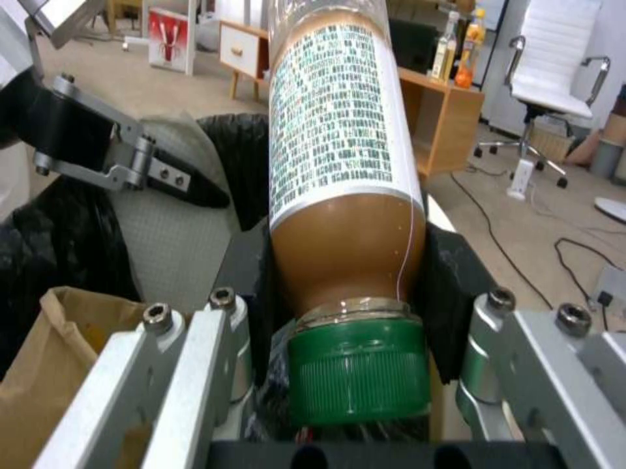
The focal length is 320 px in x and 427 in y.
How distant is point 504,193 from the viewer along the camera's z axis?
1790mm

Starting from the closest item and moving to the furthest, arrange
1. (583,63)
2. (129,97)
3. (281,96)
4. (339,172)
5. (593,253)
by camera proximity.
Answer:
(339,172) < (281,96) < (593,253) < (129,97) < (583,63)

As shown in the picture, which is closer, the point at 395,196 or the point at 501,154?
the point at 395,196

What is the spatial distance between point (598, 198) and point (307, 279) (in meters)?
2.588

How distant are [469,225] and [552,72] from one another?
1.576 metres

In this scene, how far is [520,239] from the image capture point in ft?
4.344

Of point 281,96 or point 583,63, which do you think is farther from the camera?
point 583,63

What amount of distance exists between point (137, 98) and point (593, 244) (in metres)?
2.331

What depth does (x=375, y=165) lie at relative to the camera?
0.102 m

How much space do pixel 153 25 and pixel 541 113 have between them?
2766mm

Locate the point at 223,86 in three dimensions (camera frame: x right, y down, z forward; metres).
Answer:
(-0.694, -0.840, 2.438)

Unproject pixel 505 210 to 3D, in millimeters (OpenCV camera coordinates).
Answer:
(938, -81, 1558)

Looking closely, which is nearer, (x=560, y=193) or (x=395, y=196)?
(x=395, y=196)

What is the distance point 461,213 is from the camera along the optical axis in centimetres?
140.9

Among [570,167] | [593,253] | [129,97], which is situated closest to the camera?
[593,253]

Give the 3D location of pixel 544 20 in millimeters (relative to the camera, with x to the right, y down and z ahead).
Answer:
(1612, -1112, 2228)

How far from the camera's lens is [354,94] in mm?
109

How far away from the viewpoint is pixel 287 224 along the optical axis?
0.103 metres

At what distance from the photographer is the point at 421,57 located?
4.772ft

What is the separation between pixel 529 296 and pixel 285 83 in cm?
110.9

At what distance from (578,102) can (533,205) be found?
807mm

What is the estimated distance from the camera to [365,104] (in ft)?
0.358

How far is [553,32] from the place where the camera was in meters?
2.213
